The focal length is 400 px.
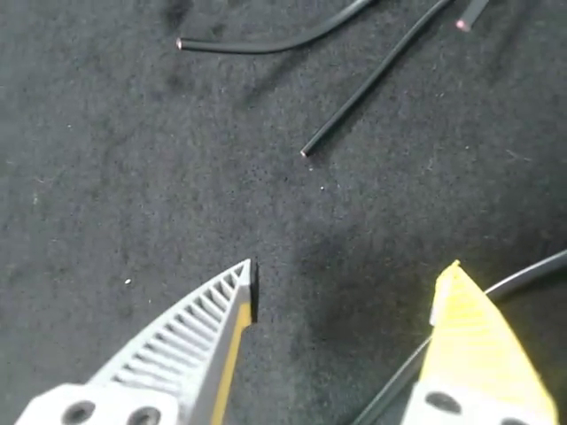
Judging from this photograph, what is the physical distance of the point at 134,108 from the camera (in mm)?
225

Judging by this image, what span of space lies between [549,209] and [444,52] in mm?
75

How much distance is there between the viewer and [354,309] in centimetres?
15.7

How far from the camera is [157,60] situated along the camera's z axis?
226mm

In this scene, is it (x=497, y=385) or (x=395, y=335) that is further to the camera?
(x=395, y=335)

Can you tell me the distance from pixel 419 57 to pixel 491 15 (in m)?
0.032

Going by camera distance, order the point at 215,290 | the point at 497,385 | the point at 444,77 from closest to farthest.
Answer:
the point at 497,385 < the point at 215,290 < the point at 444,77

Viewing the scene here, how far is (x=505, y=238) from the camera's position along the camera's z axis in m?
0.143

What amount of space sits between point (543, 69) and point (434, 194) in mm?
61

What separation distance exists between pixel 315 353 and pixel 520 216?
0.299 feet

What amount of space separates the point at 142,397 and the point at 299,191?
116 millimetres

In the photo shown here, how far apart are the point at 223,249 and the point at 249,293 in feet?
0.211

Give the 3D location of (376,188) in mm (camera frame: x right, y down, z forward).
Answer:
(38, -11, 164)

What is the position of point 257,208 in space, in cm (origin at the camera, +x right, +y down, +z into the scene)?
(-1.2, -0.3, 18.2)

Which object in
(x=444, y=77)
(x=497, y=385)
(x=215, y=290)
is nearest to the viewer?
(x=497, y=385)

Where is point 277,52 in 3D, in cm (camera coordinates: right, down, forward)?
(-0.3, -7.8, 19.4)

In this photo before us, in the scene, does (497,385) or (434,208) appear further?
(434,208)

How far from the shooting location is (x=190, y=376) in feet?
0.282

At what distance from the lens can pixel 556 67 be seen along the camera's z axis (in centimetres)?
14.8

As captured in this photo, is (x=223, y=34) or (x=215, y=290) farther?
(x=223, y=34)

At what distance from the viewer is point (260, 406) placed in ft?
0.534

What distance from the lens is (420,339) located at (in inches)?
5.76

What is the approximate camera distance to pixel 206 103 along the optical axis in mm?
206
